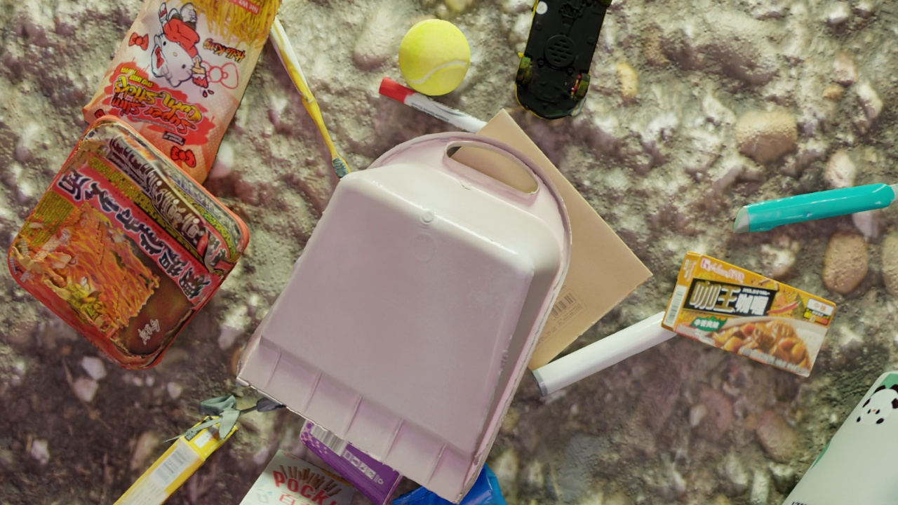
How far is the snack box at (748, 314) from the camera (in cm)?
59.4
